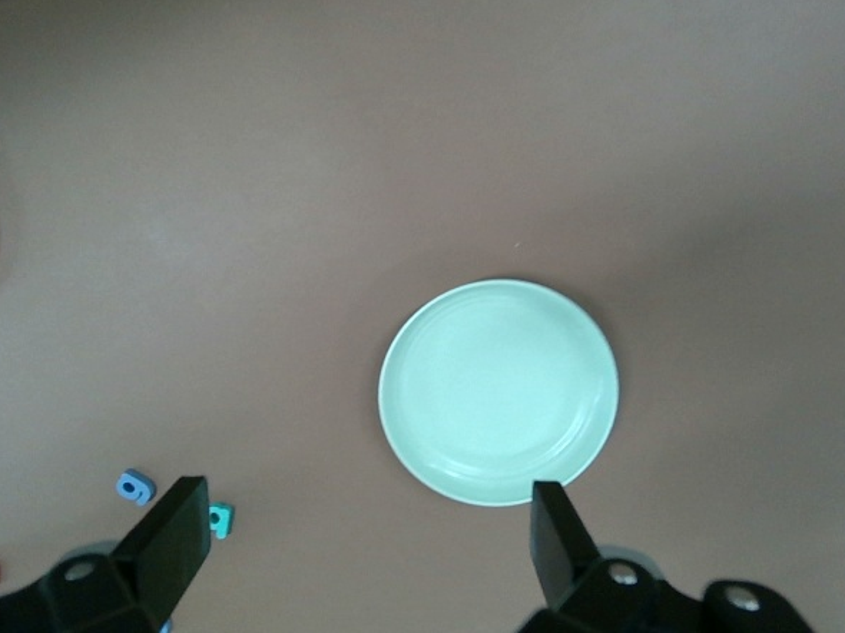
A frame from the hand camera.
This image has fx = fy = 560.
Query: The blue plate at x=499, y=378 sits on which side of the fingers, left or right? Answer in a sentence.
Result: Relative to my fingers, the blue plate at x=499, y=378 is on my right.
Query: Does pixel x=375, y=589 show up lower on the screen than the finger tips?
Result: Yes.
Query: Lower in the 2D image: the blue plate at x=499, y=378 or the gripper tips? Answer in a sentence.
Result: The gripper tips are lower in the 2D image.
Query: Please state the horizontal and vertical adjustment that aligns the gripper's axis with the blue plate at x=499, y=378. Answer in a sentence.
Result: The alignment correction needed for the blue plate at x=499, y=378 in the tool frame is 3.5 inches right and 2.1 inches down.
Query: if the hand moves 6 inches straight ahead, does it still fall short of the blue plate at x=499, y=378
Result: yes
